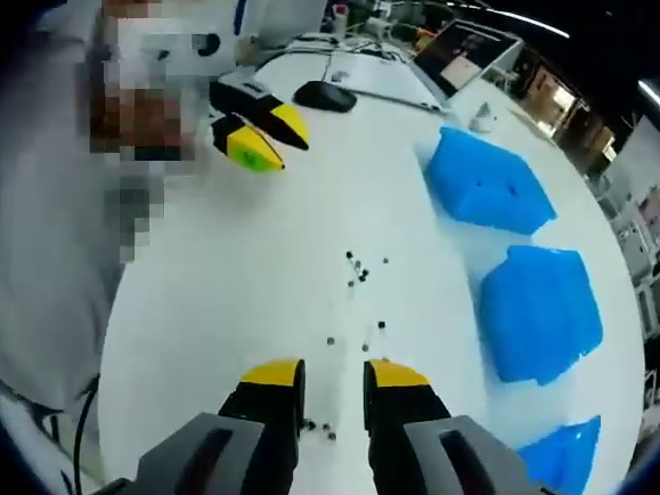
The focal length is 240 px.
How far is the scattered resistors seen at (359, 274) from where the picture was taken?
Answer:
roughly 19.1 cm
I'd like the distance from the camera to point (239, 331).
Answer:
roughly 15.5 cm
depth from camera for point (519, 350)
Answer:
roughly 13.4 cm
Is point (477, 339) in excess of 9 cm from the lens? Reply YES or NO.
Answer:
YES
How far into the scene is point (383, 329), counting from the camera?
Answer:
roughly 17.0 cm
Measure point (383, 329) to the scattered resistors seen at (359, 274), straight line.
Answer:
roughly 4.8 cm
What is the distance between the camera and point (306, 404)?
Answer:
roughly 13.5 cm
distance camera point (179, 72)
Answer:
roughly 13.3 cm
